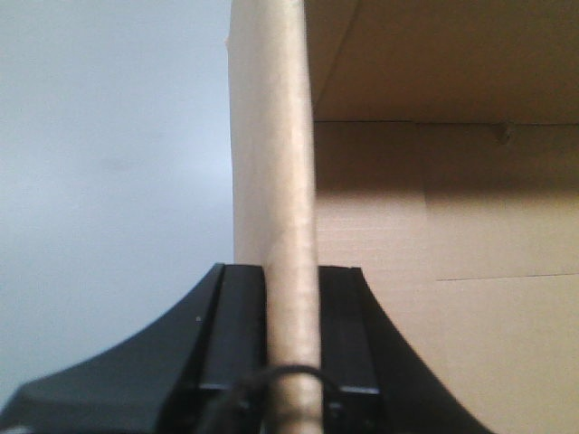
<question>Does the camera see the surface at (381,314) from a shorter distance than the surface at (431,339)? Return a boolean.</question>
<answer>True</answer>
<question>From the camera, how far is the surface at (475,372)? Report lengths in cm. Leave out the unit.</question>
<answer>30.2</answer>
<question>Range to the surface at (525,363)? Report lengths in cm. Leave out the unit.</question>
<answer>30.8</answer>
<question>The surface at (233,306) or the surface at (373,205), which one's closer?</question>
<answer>surface at (233,306)</answer>
